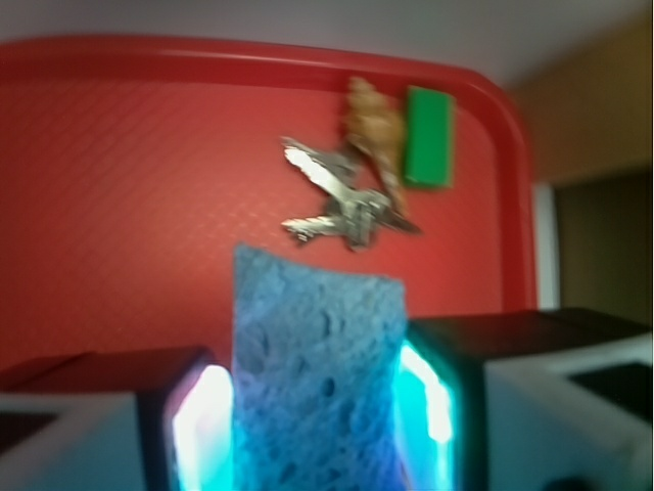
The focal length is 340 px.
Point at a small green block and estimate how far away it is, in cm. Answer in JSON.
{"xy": [430, 128], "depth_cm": 20.4}
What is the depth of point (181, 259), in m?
0.182
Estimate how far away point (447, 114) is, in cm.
20.7
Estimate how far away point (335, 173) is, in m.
0.200
